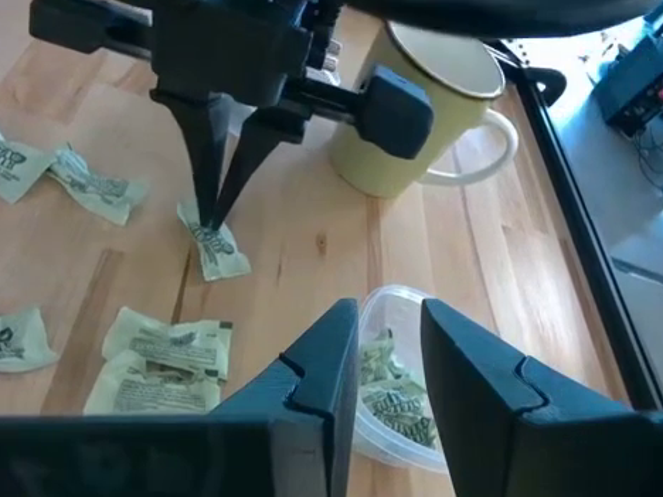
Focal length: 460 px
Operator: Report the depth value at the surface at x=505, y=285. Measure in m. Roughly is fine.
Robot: 0.38
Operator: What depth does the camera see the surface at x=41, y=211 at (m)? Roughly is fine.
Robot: 0.25
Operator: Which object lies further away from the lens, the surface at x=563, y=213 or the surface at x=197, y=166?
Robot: surface at x=563, y=213
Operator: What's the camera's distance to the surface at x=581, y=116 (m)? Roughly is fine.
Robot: 3.00
